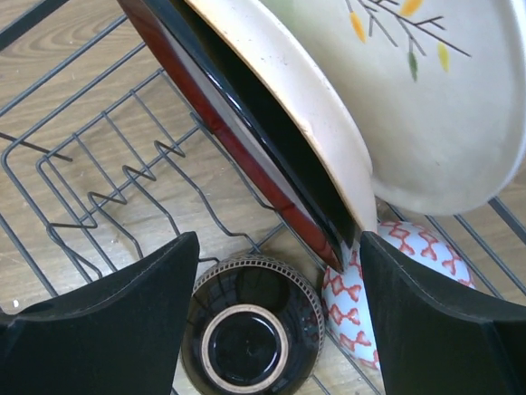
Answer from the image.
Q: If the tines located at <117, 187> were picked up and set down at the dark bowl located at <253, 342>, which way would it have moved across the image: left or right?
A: right
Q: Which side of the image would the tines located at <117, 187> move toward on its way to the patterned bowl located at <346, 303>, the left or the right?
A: right
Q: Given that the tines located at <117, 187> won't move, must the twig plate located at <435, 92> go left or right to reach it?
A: left
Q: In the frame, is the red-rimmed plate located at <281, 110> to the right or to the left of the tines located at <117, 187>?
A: right
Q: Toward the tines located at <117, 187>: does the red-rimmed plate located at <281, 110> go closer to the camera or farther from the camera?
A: farther
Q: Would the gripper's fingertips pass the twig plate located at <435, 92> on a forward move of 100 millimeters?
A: yes
